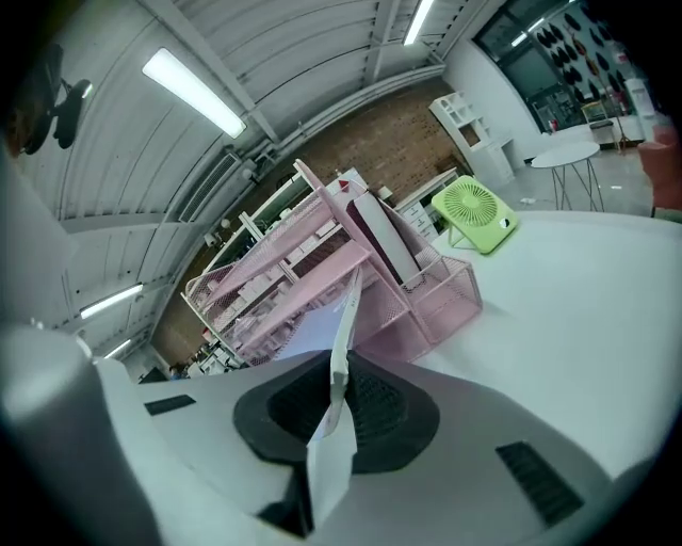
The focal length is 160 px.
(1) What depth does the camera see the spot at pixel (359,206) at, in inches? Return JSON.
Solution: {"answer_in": 11.0}
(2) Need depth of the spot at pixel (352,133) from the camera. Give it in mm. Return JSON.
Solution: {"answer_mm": 2224}
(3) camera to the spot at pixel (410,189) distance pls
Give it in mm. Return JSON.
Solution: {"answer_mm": 2480}
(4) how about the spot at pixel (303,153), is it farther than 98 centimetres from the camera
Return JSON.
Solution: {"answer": true}
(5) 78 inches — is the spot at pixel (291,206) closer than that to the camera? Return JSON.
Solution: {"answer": false}
